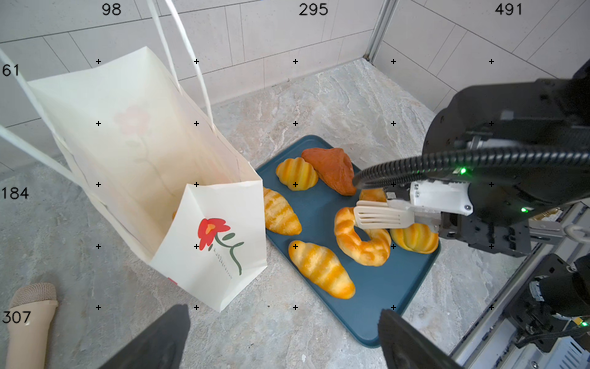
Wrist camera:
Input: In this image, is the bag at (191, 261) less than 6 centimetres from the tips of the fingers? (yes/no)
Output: No.
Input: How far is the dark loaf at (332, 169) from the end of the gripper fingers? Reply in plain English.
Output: Roughly 38 centimetres.
